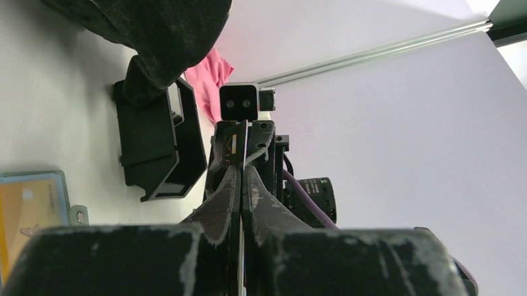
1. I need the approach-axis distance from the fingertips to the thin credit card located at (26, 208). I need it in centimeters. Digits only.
1.8
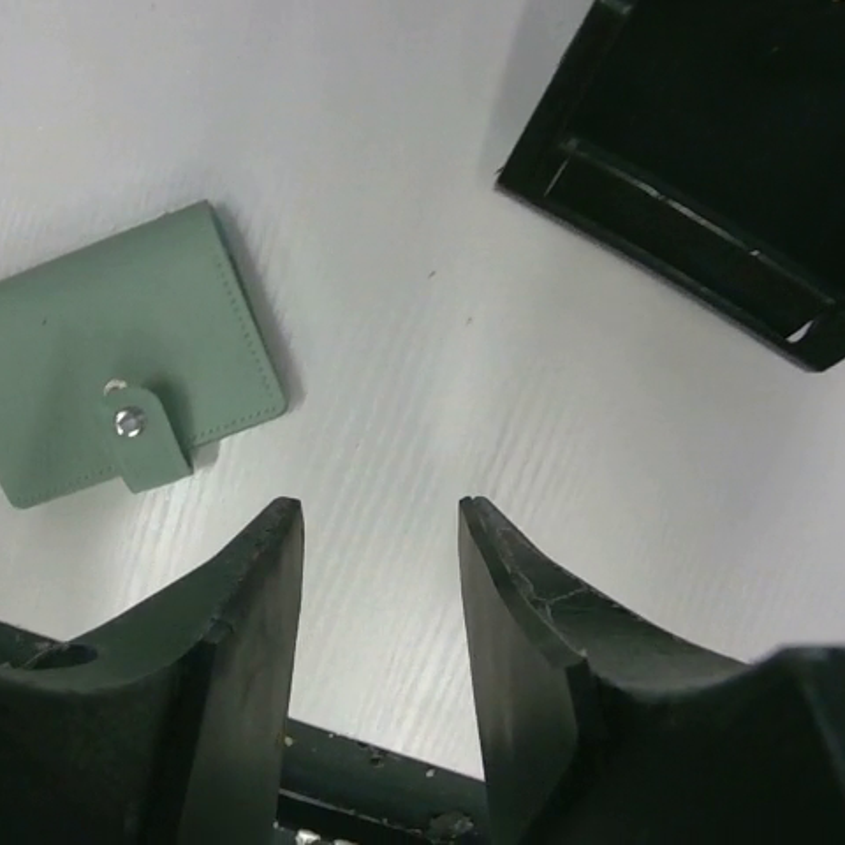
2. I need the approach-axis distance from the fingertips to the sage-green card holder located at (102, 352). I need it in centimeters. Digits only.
9.8
